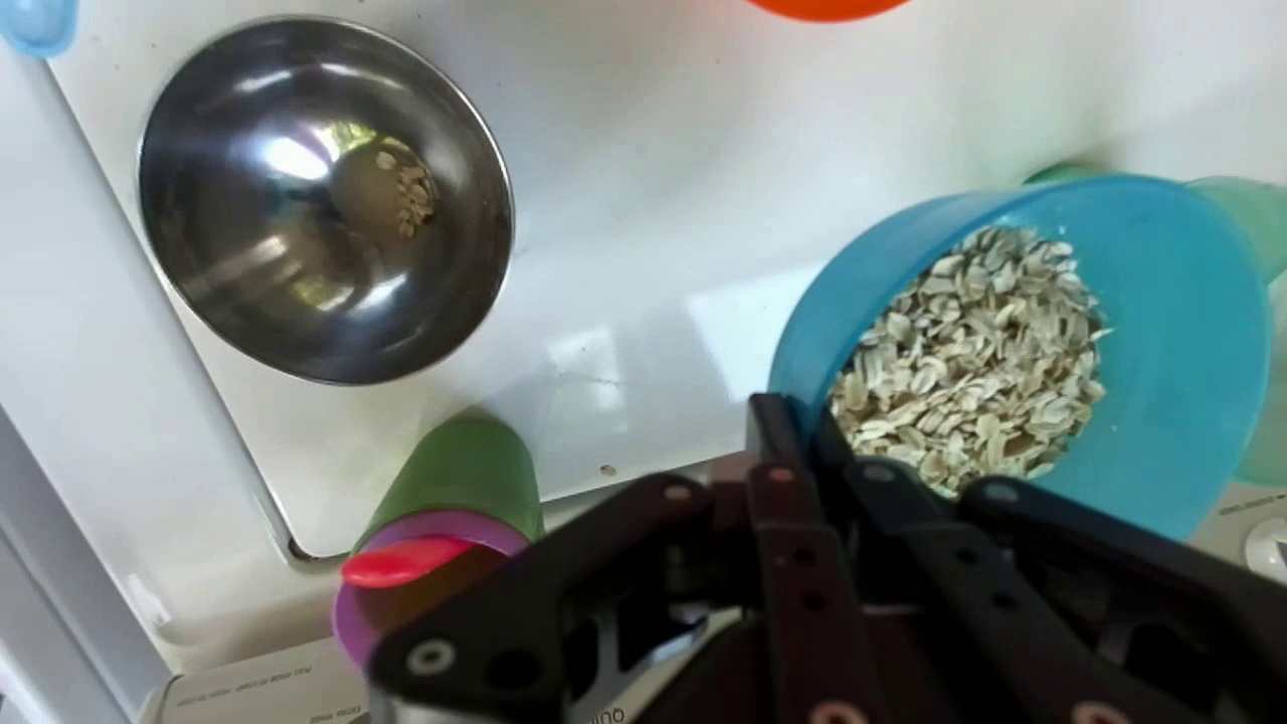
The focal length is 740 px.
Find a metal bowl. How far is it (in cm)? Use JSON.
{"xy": [346, 298], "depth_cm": 28.9}
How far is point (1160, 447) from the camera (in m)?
0.186
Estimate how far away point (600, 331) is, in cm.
33.4
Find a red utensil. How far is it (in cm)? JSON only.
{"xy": [390, 566], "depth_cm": 26.2}
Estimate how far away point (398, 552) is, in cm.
26.1
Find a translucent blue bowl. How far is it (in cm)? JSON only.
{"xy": [1163, 249], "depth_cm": 17.1}
